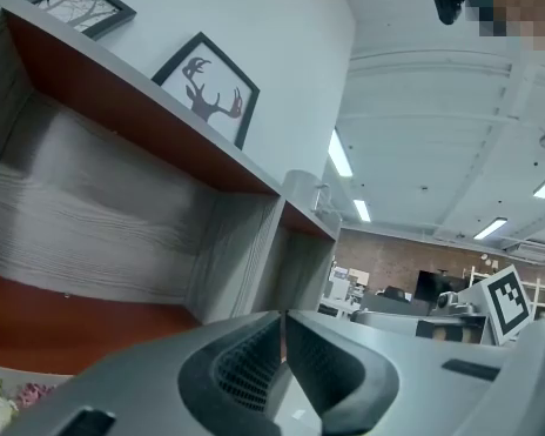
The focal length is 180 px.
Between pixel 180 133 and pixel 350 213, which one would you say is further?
pixel 350 213

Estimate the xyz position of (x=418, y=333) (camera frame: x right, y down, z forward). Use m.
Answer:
(0.126, 0.101, 0.109)

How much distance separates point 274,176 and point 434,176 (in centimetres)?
316.7

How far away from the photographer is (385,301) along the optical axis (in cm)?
193.9

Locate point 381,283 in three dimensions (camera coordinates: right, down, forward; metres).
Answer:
(3.179, 1.947, 4.494)

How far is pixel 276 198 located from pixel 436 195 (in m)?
3.869

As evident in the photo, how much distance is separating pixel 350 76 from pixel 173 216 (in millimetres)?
1978

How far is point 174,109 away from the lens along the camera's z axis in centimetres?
10.9

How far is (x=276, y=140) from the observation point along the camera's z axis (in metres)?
0.398

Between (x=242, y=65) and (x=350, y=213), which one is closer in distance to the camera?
(x=242, y=65)

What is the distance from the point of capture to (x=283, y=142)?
42.0 centimetres

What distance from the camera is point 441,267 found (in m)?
3.655

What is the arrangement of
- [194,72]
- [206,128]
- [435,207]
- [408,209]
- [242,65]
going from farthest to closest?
[408,209] > [435,207] > [242,65] > [194,72] > [206,128]

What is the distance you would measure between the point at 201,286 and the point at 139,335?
0.113 metres

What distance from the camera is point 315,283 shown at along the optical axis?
410 millimetres

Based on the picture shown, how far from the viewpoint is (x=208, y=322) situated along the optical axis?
22.1 cm

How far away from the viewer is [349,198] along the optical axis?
4084 millimetres

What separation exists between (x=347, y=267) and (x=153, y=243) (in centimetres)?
574.8

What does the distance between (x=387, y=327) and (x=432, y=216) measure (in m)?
4.861

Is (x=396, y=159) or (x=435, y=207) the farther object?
(x=435, y=207)

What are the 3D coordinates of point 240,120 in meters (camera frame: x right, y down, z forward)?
(-0.054, -0.158, 0.266)

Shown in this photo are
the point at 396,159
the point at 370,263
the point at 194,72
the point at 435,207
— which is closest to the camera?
the point at 194,72

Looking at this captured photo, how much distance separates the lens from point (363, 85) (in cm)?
139.1
